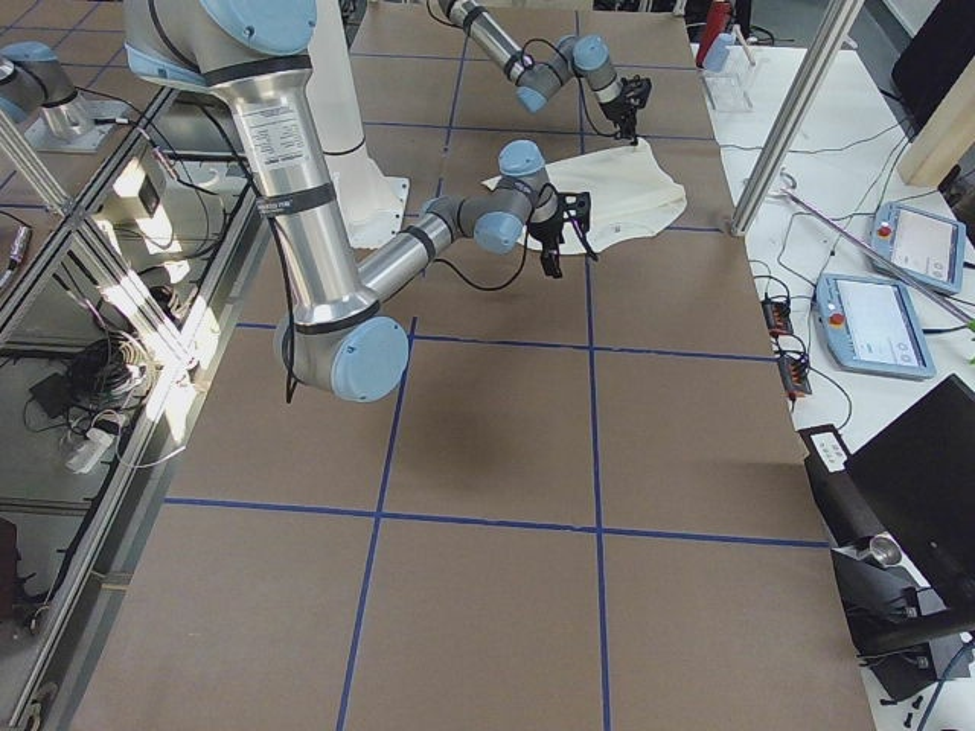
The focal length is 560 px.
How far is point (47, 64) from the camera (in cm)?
155.5
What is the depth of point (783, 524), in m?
1.010
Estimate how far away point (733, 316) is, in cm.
128.7
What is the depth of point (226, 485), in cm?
105.3
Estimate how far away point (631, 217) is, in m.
1.473
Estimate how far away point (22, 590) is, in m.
1.615
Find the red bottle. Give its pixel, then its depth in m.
(715, 23), 1.978 m
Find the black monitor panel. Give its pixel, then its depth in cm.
(917, 468), 86.1 cm
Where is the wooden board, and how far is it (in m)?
(946, 139), 1.591 m
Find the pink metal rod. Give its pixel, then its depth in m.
(879, 253), 1.502 m
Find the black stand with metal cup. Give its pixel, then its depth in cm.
(907, 643), 95.4 cm
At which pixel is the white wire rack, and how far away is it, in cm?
(728, 87), 200.9 cm
